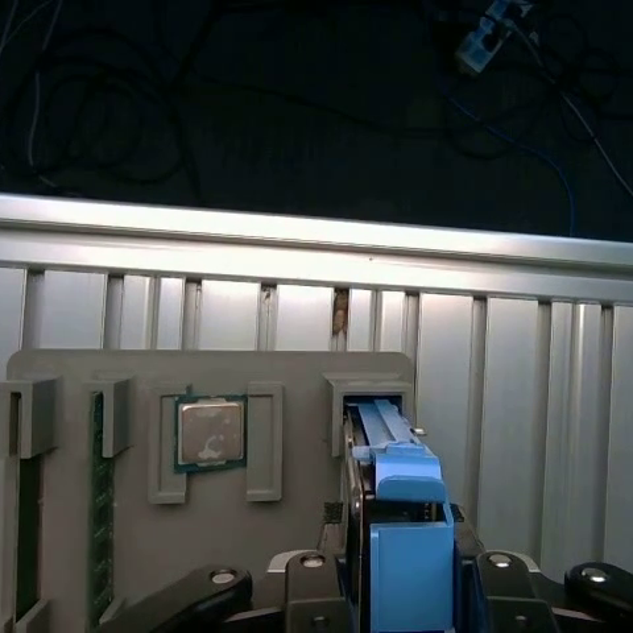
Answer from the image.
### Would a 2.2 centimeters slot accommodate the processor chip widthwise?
nope

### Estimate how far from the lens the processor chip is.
26.3 centimeters

